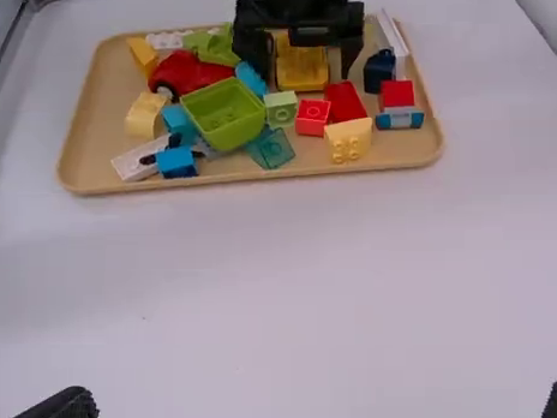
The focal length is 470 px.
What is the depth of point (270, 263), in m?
0.397
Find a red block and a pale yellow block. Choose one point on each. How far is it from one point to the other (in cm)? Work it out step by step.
Red block: at (312, 117), depth ≈ 46.9 cm
Pale yellow block: at (348, 139), depth ≈ 44.3 cm
Gap in the image plane ≈ 4.4 cm
Depth gap = 46.9 − 44.3 = 2.6 cm
Total distance = √(gap in the image plane² + depth gap²) = √(4.4² + 2.6²) = 5.1 cm
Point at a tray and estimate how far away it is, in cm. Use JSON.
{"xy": [234, 174], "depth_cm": 44.2}
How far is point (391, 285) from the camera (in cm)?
38.3
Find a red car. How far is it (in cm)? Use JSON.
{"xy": [189, 71], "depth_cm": 51.0}
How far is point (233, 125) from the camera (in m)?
0.441
